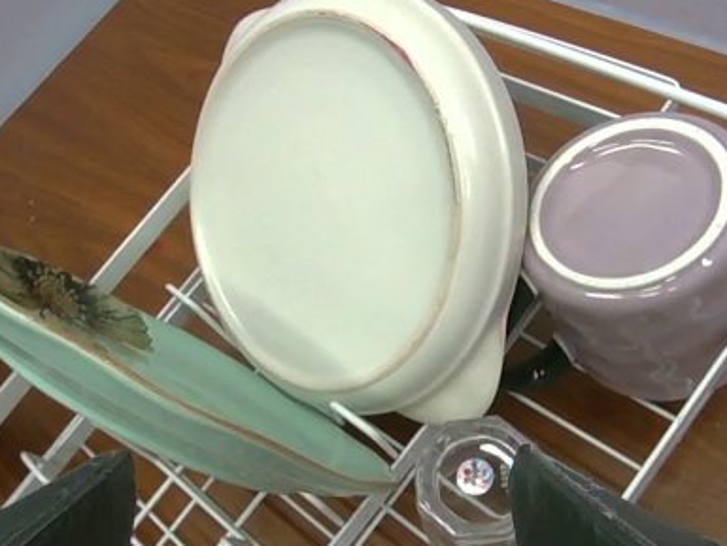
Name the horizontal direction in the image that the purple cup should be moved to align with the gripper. left
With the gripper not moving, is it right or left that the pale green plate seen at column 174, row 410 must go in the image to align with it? right
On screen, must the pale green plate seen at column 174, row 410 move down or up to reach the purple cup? up
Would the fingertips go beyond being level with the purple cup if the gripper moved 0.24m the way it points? Yes
